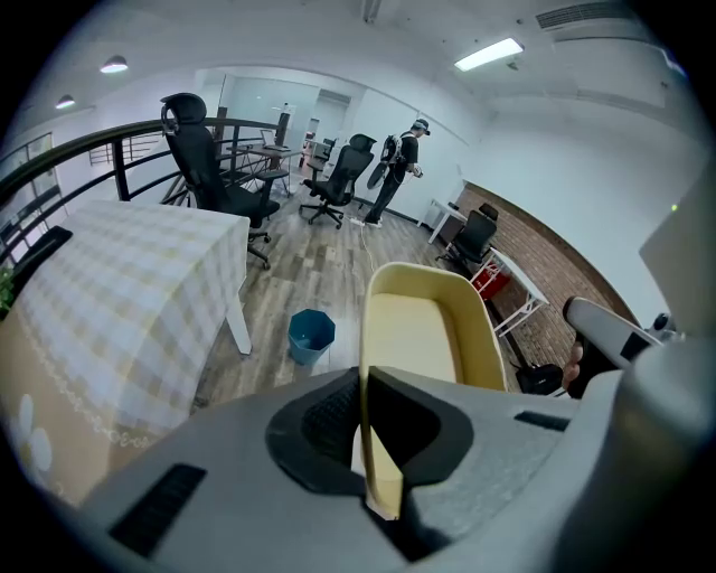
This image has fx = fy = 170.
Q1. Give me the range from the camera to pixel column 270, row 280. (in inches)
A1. 48.2 inches

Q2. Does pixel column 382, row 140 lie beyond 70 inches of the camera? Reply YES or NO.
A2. YES

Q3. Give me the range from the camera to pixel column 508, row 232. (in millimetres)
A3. 2094 millimetres

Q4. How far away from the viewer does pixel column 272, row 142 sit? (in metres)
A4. 1.625 metres

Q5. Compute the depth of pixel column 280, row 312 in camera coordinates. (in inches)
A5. 42.2 inches

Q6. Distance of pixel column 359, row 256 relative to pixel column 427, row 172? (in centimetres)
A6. 275.0 centimetres

